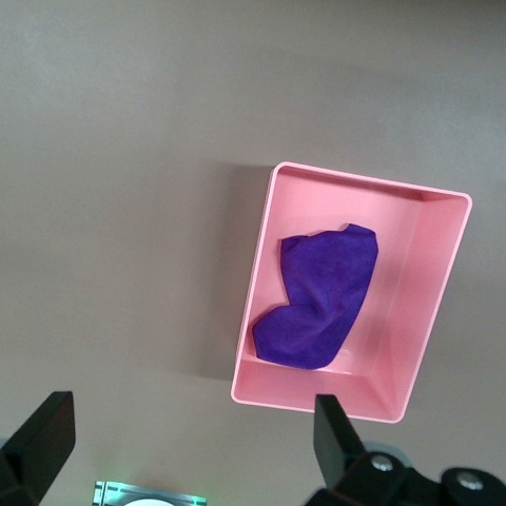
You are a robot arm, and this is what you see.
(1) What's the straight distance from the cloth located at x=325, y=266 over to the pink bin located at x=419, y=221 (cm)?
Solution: Best guess: 14.8 centimetres.
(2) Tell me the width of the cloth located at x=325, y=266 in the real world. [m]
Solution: I'd put it at 0.117 metres.
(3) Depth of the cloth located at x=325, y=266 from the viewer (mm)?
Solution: I'd say 571 millimetres.
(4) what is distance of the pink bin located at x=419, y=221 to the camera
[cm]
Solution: 57.4 centimetres, roughly.
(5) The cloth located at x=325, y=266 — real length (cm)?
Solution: Estimated 21.9 centimetres.
